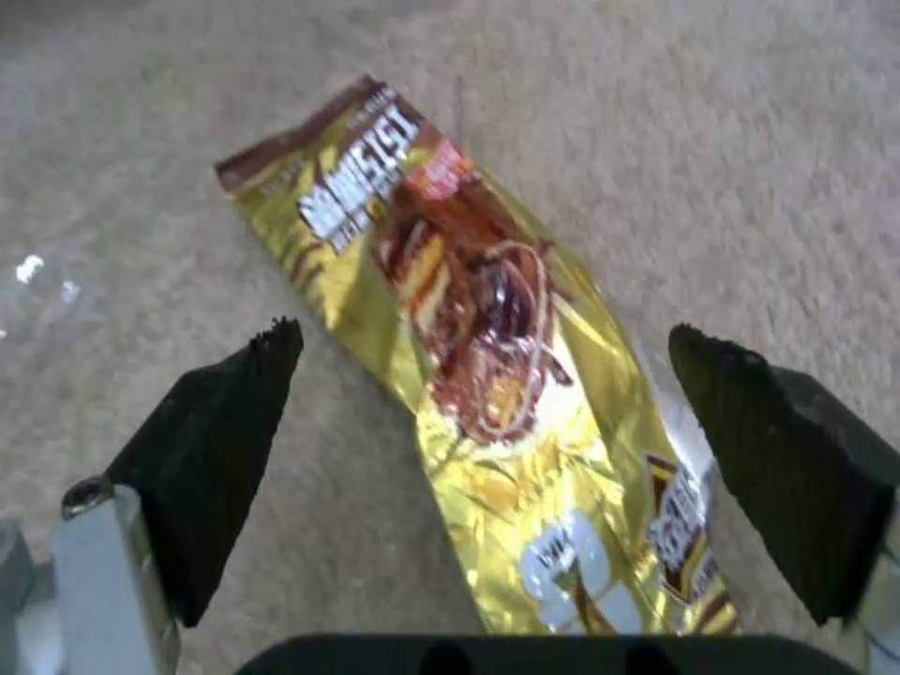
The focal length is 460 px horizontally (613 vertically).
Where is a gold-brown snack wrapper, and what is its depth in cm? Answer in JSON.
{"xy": [573, 509], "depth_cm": 10.0}
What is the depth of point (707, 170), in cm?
15.9
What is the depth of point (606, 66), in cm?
18.7
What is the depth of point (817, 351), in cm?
12.8
